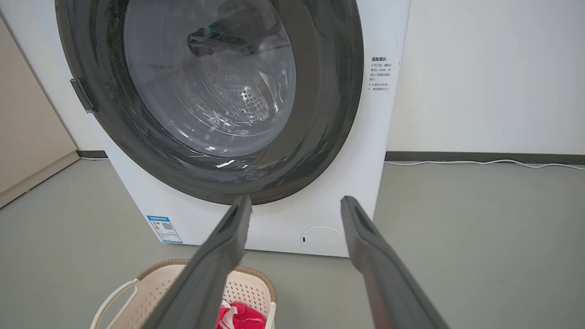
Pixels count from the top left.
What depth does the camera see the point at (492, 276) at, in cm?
51.9 centimeters.
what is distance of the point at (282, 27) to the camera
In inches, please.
12.8 inches.
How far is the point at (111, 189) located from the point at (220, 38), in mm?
1001 millimeters.
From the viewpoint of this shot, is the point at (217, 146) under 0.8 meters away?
Yes.
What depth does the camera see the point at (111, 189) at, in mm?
1017 millimeters.
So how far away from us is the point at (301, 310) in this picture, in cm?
51.2 centimeters.
